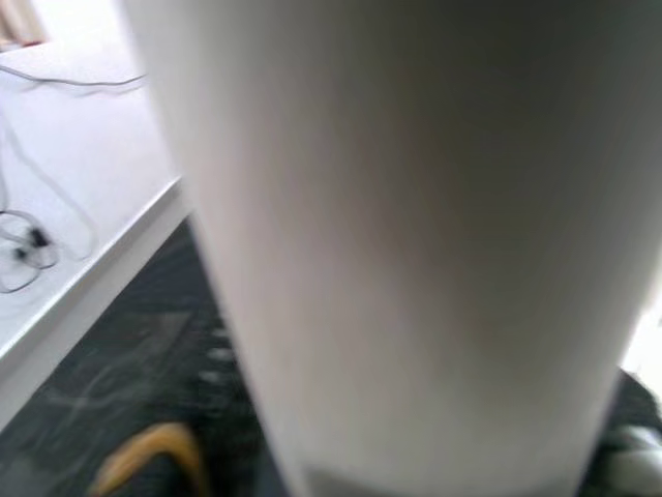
From the look of it, the leg at x=414, y=238 is 5 cm from the camera.
In terms of distance to the camera, between the surface at x=223, y=132 and the surface at x=116, y=349 the larger belongs to the surface at x=116, y=349.
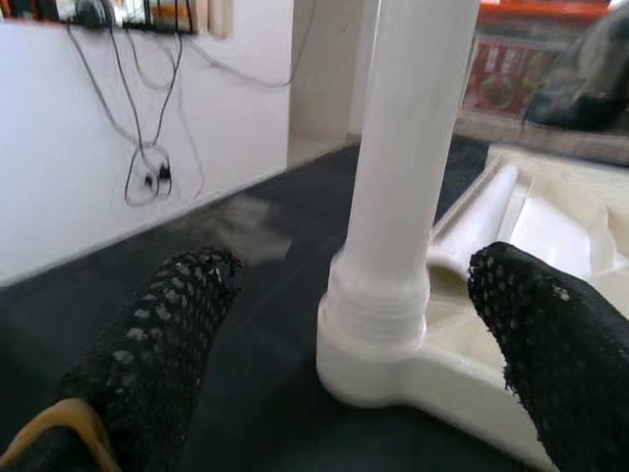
From the look of it, the corner socket at x=378, y=339 is 15 cm from the camera.
In terms of distance to the camera, between the surface at x=560, y=41 and the surface at x=518, y=381 the larger belongs to the surface at x=560, y=41.
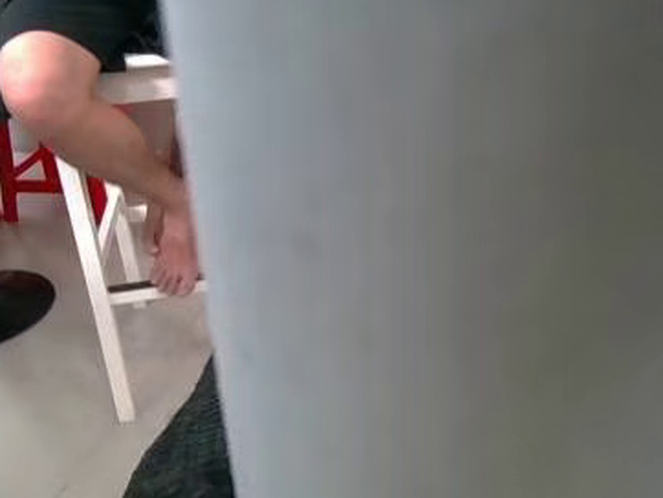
From the look of it, the surface at x=508, y=0 is 4 cm from the camera.
In terms of distance to the camera, between the surface at x=438, y=297 and the surface at x=59, y=92 the larger belongs to the surface at x=59, y=92.
